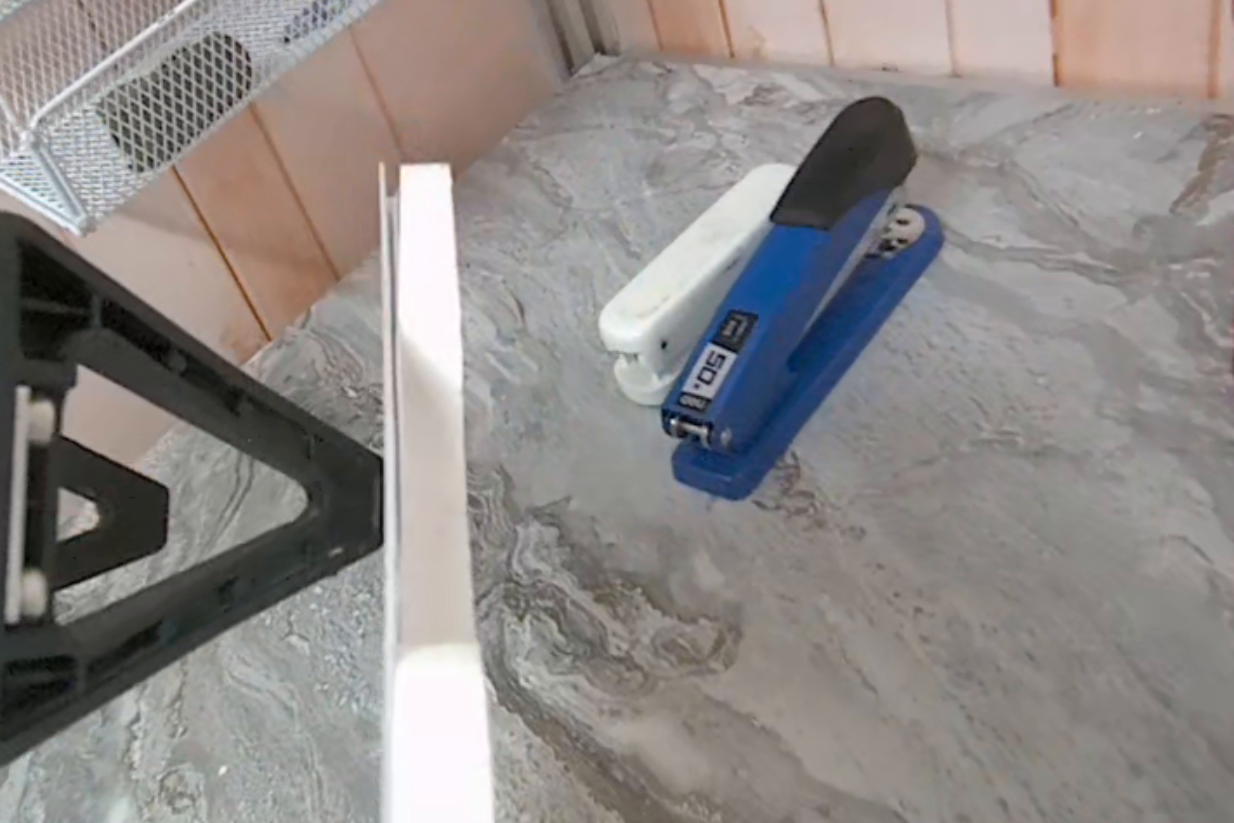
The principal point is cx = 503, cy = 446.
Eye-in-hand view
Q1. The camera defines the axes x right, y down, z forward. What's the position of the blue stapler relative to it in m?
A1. 0.142, -0.061, 0.429

